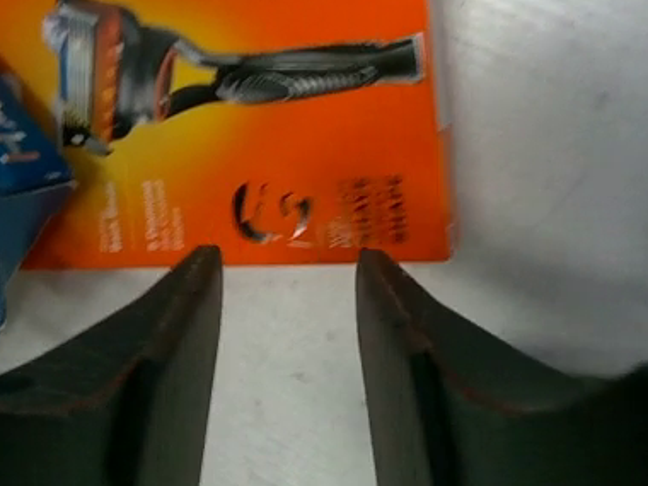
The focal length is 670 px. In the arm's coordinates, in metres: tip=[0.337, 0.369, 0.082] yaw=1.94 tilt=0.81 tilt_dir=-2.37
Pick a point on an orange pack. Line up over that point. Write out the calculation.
Orange pack: pixel (231, 87)
Where the gripper would land: (338, 213)
Offset right in the picture ≈ -0.034 m
Offset up in the picture ≈ 0.035 m
Picture right, in the arm's axes = (cos(yaw), sin(yaw)) = (cos(1.94), sin(1.94)) = (-0.361, 0.933)
Picture up, in the arm's axes = (-sin(yaw), cos(yaw)) = (-0.933, -0.361)
Move = offset right × picture right + offset up × picture up = -0.034 × (-0.361, 0.933) + 0.035 × (-0.933, -0.361) = (-0.020, -0.044) m
New position = tip + move = (0.337, 0.369) + (-0.020, -0.044) = (0.317, 0.325) m
Distance to move = √((-0.020)² + (-0.044)²) = 0.048 m
Lined up before moving (within 0.02 m)? 0.048 ≥ 0.02, so no
